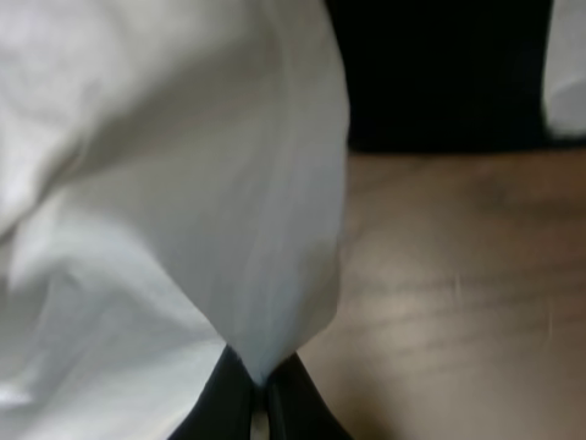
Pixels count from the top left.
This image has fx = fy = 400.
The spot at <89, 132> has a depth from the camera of 168mm.
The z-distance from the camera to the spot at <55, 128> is 168mm.
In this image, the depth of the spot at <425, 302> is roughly 193mm.
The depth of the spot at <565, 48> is 142mm.
